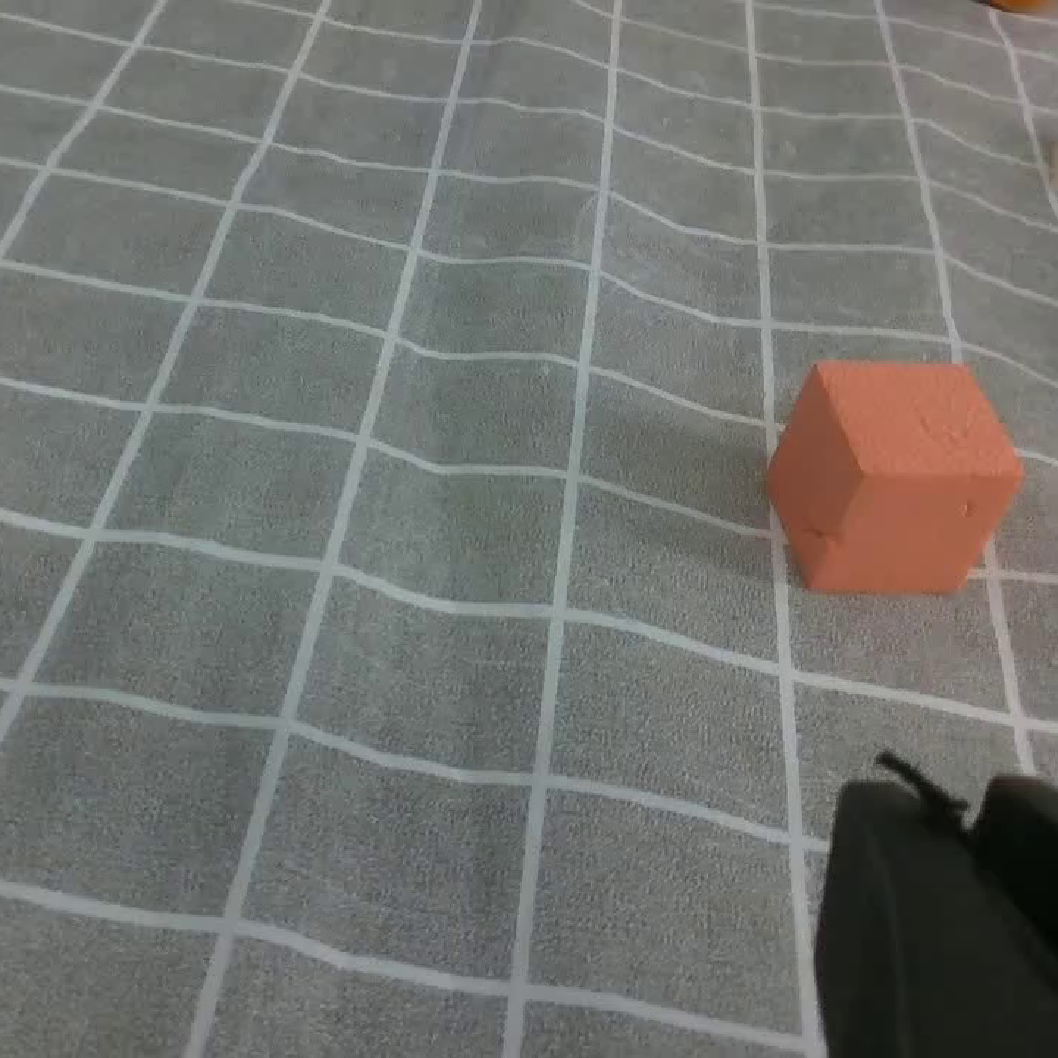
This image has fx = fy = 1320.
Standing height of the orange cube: 3.5 centimetres
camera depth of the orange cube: 26.3 centimetres
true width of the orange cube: 5.4 centimetres
